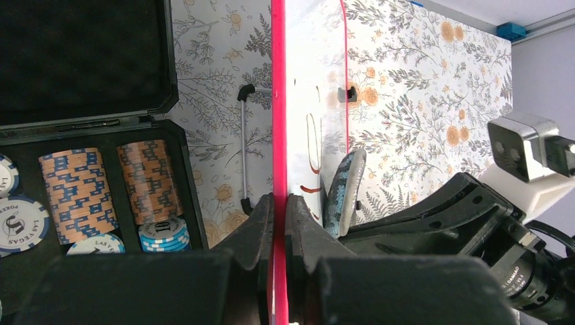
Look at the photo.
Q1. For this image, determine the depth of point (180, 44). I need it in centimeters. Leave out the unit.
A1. 31.8

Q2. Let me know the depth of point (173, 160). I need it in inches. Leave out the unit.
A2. 10.3

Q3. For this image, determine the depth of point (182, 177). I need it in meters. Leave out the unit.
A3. 0.267

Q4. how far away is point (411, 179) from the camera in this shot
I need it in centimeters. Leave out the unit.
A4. 50.1

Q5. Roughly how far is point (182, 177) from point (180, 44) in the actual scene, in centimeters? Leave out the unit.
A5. 15.5

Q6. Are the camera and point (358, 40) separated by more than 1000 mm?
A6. No

